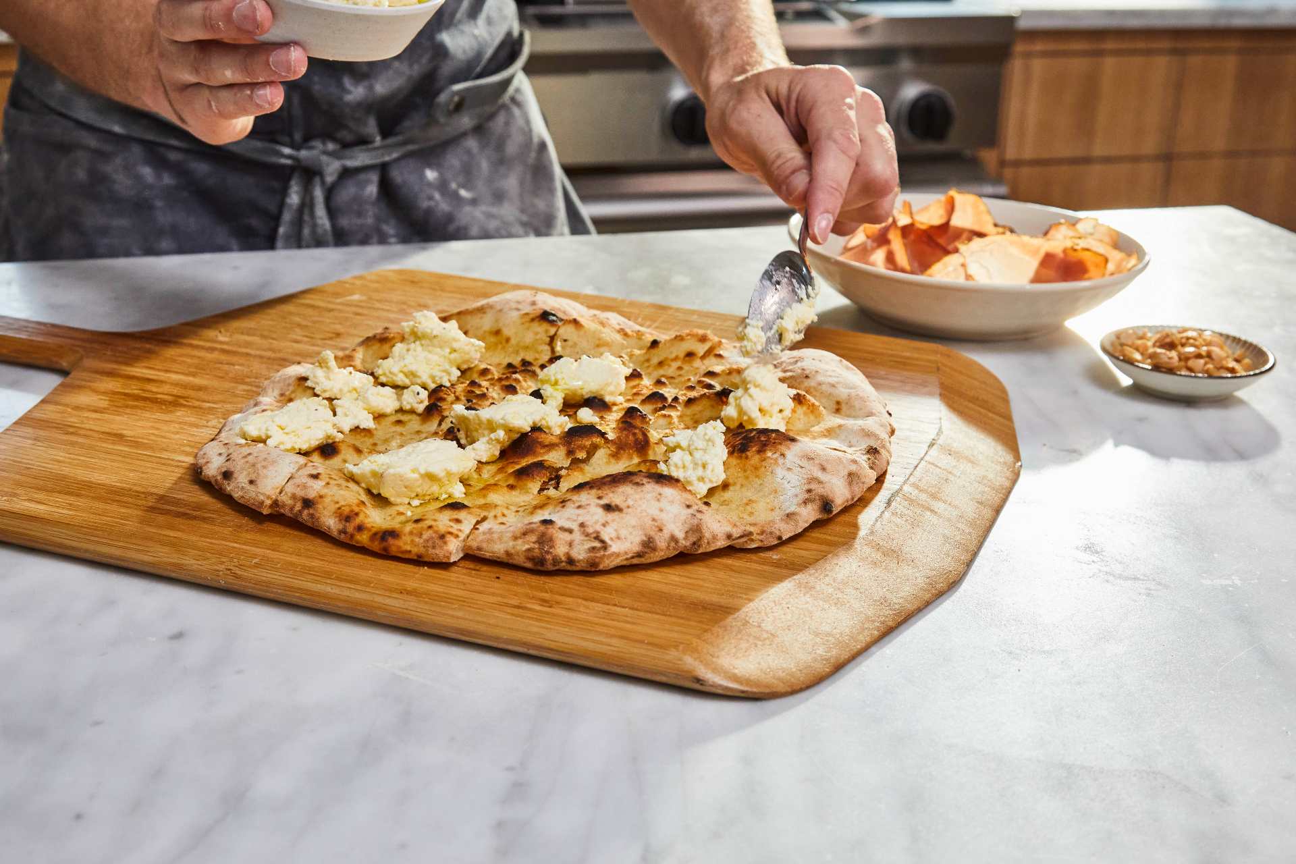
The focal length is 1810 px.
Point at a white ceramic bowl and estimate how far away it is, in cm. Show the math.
Location: (970, 298)
Endpoints: (811, 267), (1133, 280)
Size in the image = √((1133 − 811)² + (280 − 267)²) = 322 px
Real size ≈ 17.0 cm
Depth = focal length × real size ÷ size in the image = 1810 × 17.0 ÷ 322 = 95.6 cm
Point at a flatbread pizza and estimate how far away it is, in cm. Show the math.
Location: (555, 437)
Endpoints: (202, 447), (892, 432)
Size in the image = √((892 − 202)² + (447 − 432)²) = 690 px
Real size ≈ 31.0 cm
Depth = focal length × real size ÷ size in the image = 1810 × 31.0 ÷ 690 = 81.3 cm
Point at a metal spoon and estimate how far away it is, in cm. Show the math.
Location: (777, 298)
Endpoints: (749, 354), (808, 223)
Size in the image = √((808 − 749)² + (354 − 223)²) = 144 px
Real size ≈ 7.4 cm
Depth = focal length × real size ÷ size in the image = 1810 × 7.4 ÷ 144 = 93.0 cm
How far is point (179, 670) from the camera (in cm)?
70.2
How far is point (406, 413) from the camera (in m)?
0.855
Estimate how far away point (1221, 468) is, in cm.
84.1
